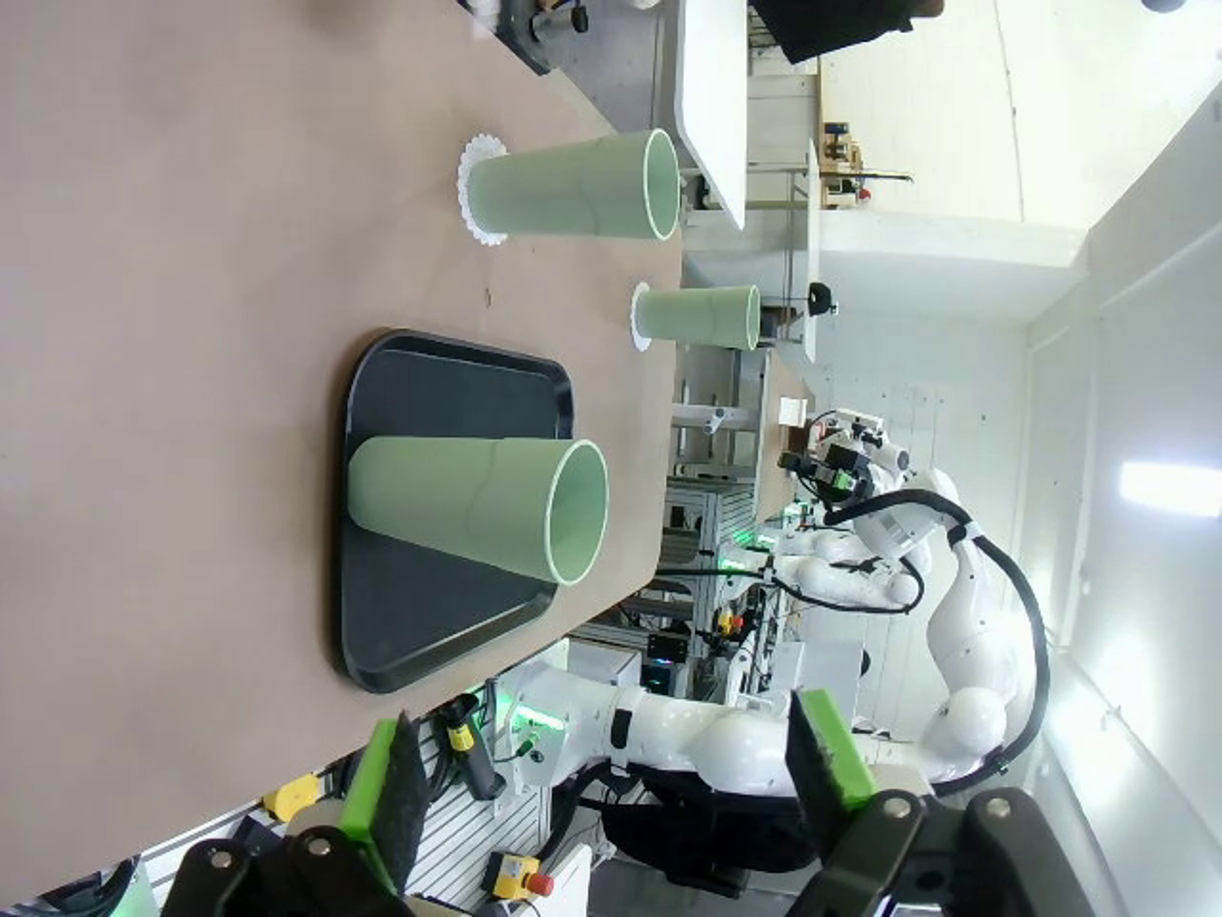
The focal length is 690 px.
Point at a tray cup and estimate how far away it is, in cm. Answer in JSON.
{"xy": [478, 505], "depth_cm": 38.4}
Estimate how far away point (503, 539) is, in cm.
38.0
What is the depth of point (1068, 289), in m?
3.464
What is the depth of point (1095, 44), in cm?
307.7
